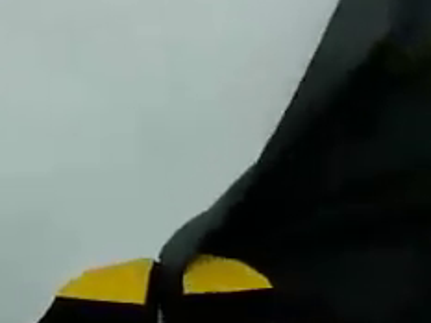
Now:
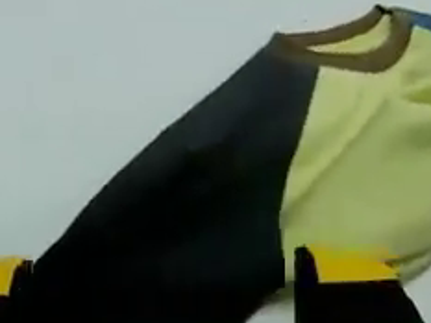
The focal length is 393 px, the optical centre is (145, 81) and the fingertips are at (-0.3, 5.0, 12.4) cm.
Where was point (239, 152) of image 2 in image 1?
[414, 27]
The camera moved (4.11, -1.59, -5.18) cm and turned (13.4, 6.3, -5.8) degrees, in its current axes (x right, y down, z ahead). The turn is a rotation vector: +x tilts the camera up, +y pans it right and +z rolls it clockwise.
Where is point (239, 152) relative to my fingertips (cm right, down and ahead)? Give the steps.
Same point in image 1: (414, 27)
Lens distortion: too large to triangulate
Estimated depth ≈ 21.6 cm
Right of the camera ≈ 5.3 cm
Down from the camera ≈ 4.0 cm
From the fingertips = (right, down, depth) - fingertips = (5.3, 4.0, 21.6) - (-0.3, 5.0, 12.4) = (5.6, -1.0, 9.2) cm
Between the fingers? no
